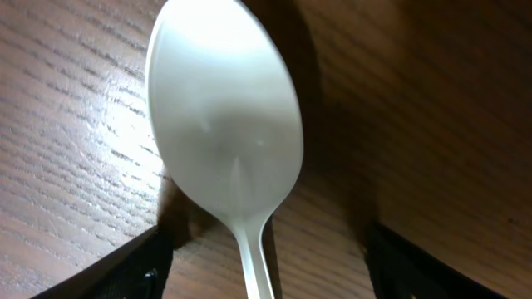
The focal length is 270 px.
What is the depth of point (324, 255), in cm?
10.0
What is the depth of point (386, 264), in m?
0.080
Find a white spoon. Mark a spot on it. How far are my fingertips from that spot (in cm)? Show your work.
Where the fingertips would meet: pixel (263, 247), depth: about 9.5 cm
White spoon: pixel (224, 108), depth: about 7.1 cm
Forward = object depth - fingertip depth = 7.1 - 9.5 = -2.4 cm
Right of the fingertips: about -1.0 cm
Down from the fingertips: about -4.5 cm
Distance = sqrt(forward^2 + right^2 + down^2) = sqrt((-2.4)^2 + (-1.0)^2 + (-4.5)^2) = 5.2 cm
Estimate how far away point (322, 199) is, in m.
0.090
